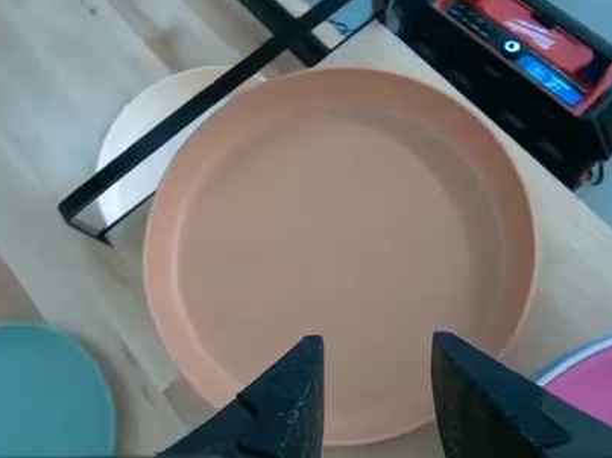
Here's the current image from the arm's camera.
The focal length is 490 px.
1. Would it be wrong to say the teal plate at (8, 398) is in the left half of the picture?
no
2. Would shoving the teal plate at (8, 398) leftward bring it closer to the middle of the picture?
no
